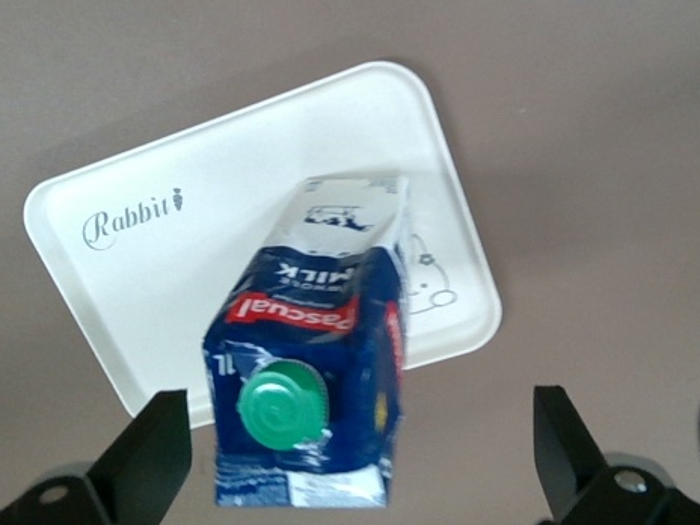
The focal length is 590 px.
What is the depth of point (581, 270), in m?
0.41
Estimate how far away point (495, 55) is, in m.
0.37
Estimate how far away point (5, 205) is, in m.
0.42
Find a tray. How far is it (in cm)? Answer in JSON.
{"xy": [147, 234], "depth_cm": 41.9}
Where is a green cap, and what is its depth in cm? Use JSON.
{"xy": [284, 409], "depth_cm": 21.3}
